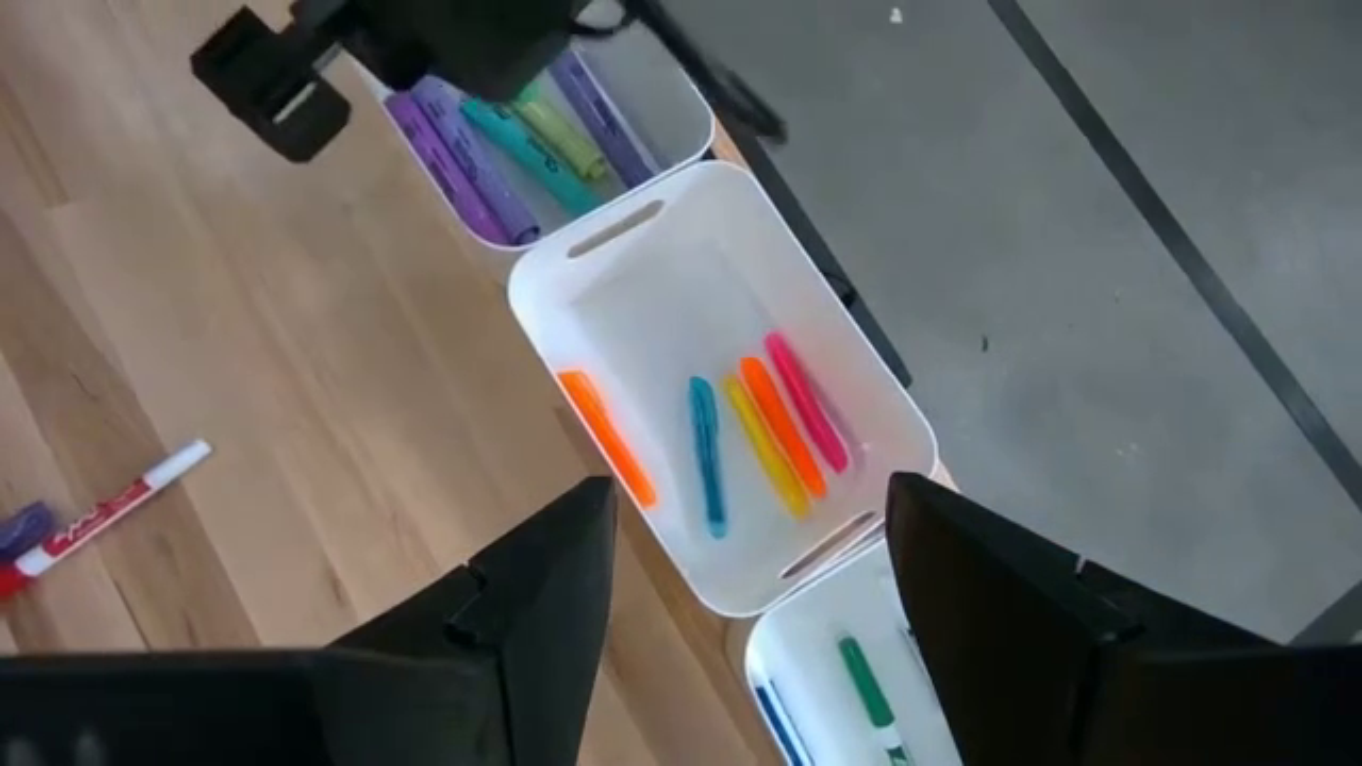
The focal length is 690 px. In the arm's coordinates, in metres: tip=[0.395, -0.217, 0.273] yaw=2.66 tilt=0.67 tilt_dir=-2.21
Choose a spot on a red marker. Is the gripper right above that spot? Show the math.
Red marker: pixel (35, 562)
Where the gripper would land: (647, 570)
Offset right in the image ≈ -0.289 m
Offset up in the image ≈ 0.000 m
Image right, in the arm's axes = (cos(yaw), sin(yaw)) = (cos(2.66), sin(2.66)) = (-0.886, 0.463)
Image up, in the arm's axes = (-sin(yaw), cos(yaw)) = (-0.463, -0.886)
Move = offset right · image right + offset up · image up = -0.289 · (-0.886, 0.463) + 0.000 · (-0.463, -0.886) = (0.256, -0.134) m
Target = tip + move = (0.395, -0.217) + (0.256, -0.134) = (0.651, -0.351) m
Length of the move = √(0.256² + (-0.134)²) = 0.289 m
Lined up (within 0.02 m)? 0.289 ≥ 0.02, so no
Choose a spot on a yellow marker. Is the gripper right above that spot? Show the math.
Yellow marker: pixel (782, 477)
Where the gripper would land: (647, 570)
Offset right in the image ≈ 0.073 m
Offset up in the image ≈ 0.051 m
Image right, in the arm's axes = (cos(yaw), sin(yaw)) = (cos(2.66), sin(2.66)) = (-0.886, 0.463)
Image up, in the arm's axes = (-sin(yaw), cos(yaw)) = (-0.463, -0.886)
Move = offset right · image right + offset up · image up = 0.073 · (-0.886, 0.463) + 0.051 · (-0.463, -0.886) = (-0.088, -0.011) m
Target = tip + move = (0.395, -0.217) + (-0.088, -0.011) = (0.307, -0.228) m
Length of the move = √((-0.088)² + (-0.011)²) = 0.089 m
Lined up (within 0.02 m)? 0.089 ≥ 0.02, so no
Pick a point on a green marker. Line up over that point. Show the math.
Green marker: pixel (854, 658)
Where the gripper would land: (647, 570)
Offset right in the image ≈ 0.112 m
Offset up in the image ≈ -0.045 m
Image right, in the arm's axes = (cos(yaw), sin(yaw)) = (cos(2.66), sin(2.66)) = (-0.886, 0.463)
Image up, in the arm's axes = (-sin(yaw), cos(yaw)) = (-0.463, -0.886)
Move = offset right · image right + offset up · image up = 0.112 · (-0.886, 0.463) + (-0.045) · (-0.463, -0.886) = (-0.078, 0.092) m
Target = tip + move = (0.395, -0.217) + (-0.078, 0.092) = (0.317, -0.125) m
Length of the move = √((-0.078)² + 0.092²) = 0.121 m
Lined up already (within 0.02 m)? 0.121 ≥ 0.02, so no
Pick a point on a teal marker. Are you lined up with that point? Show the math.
Teal marker: pixel (494, 120)
Where the gripper would land: (647, 570)
Offset right in the image ≈ -0.095 m
Offset up in the image ≈ 0.247 m
Image right, in the arm's axes = (cos(yaw), sin(yaw)) = (cos(2.66), sin(2.66)) = (-0.886, 0.463)
Image up, in the arm's axes = (-sin(yaw), cos(yaw)) = (-0.463, -0.886)
Move = offset right · image right + offset up · image up = -0.095 · (-0.886, 0.463) + 0.247 · (-0.463, -0.886) = (-0.030, -0.263) m
Target = tip + move = (0.395, -0.217) + (-0.030, -0.263) = (0.365, -0.480) m
Length of the move = √((-0.030)² + (-0.263)²) = 0.265 m
Lined up (within 0.02 m)? 0.265 ≥ 0.02, so no
